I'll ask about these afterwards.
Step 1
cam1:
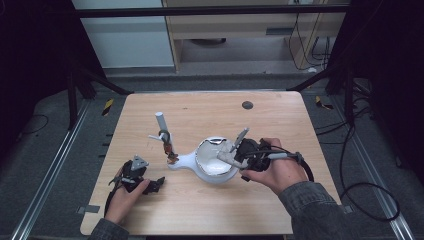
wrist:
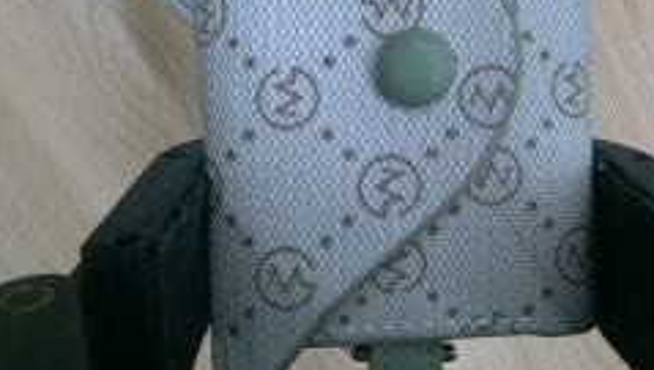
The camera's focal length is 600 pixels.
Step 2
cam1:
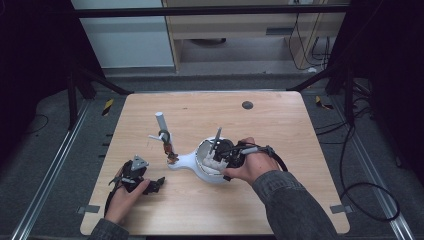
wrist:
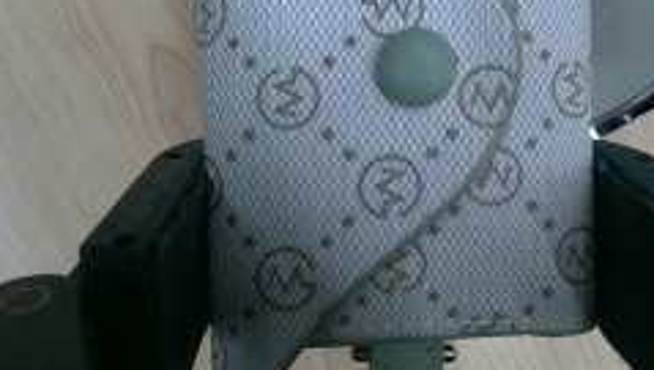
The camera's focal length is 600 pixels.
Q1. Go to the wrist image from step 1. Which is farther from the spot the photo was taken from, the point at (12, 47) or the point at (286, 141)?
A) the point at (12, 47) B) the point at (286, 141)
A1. A

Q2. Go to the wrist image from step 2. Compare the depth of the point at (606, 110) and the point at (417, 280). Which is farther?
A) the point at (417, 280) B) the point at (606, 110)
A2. B

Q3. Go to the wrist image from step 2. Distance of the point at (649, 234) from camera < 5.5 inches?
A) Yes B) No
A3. A

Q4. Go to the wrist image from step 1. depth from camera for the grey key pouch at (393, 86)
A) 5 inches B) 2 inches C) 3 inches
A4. C

